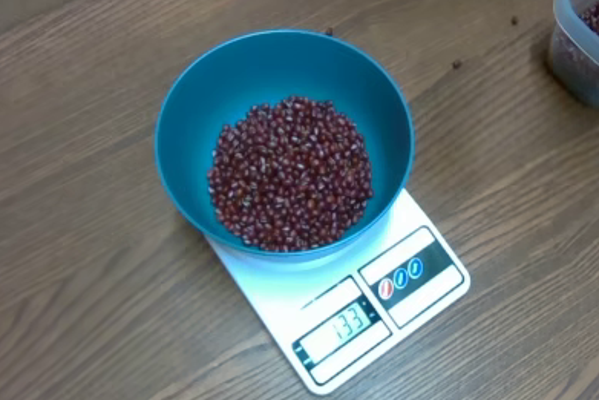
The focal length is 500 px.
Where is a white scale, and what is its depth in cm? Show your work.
Position in the image: (342, 304)
Opposite edges: (263, 322), (422, 212)
Apparent size = sqrt((422 - 263)^2 + (322 - 212)^2) = 193 px
Real size: about 15.1 cm
Distance from the camera = focal length * real size / apparent size = 500 * 15.1 / 193 = 39.1 cm
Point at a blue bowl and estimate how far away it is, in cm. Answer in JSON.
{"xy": [273, 65], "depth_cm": 36.7}
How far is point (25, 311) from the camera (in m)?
0.377
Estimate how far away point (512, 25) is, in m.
0.494
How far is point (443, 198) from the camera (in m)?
0.430
